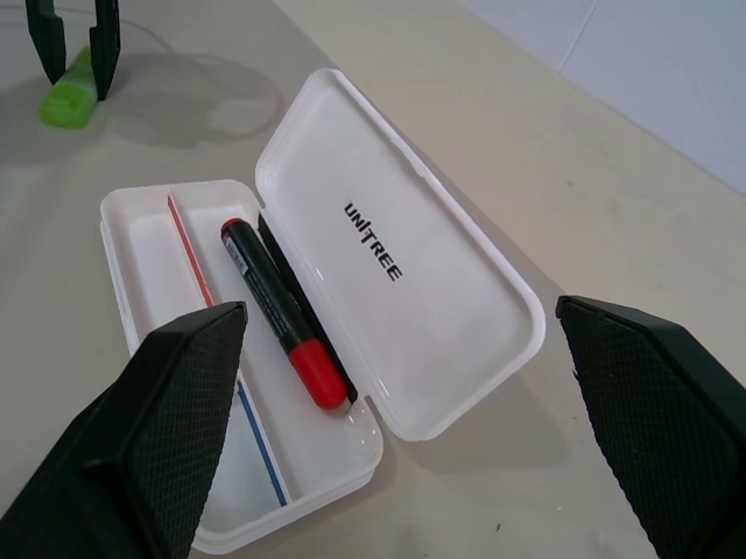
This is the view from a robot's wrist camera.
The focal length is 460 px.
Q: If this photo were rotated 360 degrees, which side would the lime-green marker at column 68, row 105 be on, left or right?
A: left
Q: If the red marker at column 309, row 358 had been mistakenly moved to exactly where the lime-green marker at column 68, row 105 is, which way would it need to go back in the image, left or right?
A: right
